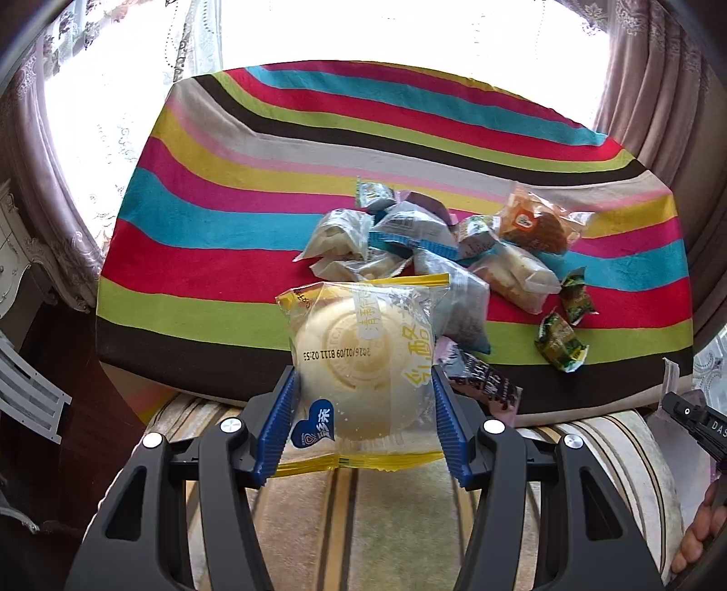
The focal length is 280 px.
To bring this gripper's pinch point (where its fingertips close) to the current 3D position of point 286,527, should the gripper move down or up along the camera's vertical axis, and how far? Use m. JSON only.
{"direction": "down", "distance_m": 0.073}

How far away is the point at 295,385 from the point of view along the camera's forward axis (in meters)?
0.104

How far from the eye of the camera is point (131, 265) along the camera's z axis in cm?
23.2

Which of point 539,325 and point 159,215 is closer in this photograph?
point 539,325

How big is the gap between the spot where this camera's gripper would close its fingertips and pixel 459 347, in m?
0.105

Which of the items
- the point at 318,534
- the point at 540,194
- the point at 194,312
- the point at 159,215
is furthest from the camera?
the point at 540,194

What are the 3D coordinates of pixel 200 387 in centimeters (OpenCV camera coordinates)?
(-12.7, 6.6, 18.2)

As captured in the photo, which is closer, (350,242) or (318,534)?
(318,534)

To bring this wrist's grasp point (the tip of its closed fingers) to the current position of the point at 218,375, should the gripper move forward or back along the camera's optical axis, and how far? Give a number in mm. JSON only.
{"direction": "forward", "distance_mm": 58}

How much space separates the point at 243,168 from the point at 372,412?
0.376m

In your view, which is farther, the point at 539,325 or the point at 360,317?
the point at 539,325

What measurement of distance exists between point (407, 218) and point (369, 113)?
13.24 inches

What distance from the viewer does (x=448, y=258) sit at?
0.240 meters

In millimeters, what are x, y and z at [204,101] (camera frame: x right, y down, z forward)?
(-239, -300, 284)

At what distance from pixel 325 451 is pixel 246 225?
0.895 feet

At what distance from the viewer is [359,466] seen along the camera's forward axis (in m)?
0.110

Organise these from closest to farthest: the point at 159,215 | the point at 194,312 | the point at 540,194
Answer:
the point at 194,312 → the point at 159,215 → the point at 540,194

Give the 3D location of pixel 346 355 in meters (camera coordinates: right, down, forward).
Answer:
(-0.007, 0.021, 0.108)

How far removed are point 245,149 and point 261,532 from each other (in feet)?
1.474

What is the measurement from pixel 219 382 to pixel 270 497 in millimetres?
103

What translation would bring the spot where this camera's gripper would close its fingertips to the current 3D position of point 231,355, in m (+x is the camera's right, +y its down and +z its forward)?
(-0.105, 0.007, 0.069)

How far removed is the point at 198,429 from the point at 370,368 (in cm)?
14.0

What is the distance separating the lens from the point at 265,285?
0.245 meters

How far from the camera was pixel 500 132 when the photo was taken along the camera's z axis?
464 mm

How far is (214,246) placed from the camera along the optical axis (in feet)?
0.898

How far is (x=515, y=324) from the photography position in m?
0.236

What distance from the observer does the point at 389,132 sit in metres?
0.429
